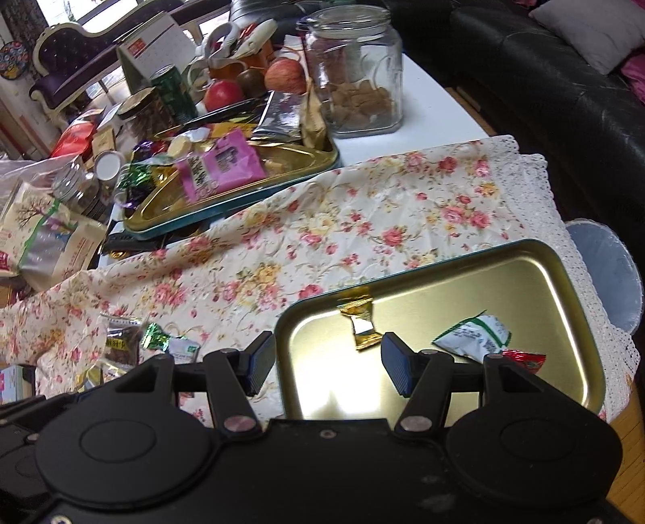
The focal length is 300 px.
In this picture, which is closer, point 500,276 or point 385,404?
point 385,404

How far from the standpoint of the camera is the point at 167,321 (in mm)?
317

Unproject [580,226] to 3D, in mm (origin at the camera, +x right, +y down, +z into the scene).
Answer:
(392, -60, 347)

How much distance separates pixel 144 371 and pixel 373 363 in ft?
0.735

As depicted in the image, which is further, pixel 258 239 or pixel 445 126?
pixel 445 126

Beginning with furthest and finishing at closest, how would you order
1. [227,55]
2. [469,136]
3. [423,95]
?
[227,55]
[423,95]
[469,136]

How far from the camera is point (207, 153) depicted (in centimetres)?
32.7

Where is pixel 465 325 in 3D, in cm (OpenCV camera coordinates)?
(11.9, 5.4, 24.4)

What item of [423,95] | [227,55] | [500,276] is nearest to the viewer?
[500,276]

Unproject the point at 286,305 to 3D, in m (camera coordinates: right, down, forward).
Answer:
(-0.045, 0.042, 0.306)

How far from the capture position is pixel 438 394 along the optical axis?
2.65 inches

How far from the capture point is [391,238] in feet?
1.074

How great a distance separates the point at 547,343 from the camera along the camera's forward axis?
0.244 meters

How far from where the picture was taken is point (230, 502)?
0.035 meters

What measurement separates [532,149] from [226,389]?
856 mm

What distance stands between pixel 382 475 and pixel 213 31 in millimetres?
773

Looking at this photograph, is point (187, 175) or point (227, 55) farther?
point (227, 55)

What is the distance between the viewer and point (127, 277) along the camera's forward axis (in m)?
0.322

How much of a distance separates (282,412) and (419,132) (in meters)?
0.415

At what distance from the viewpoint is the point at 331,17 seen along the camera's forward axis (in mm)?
292

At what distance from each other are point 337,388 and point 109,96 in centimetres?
280.6

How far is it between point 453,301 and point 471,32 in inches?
32.80

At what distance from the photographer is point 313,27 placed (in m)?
0.294
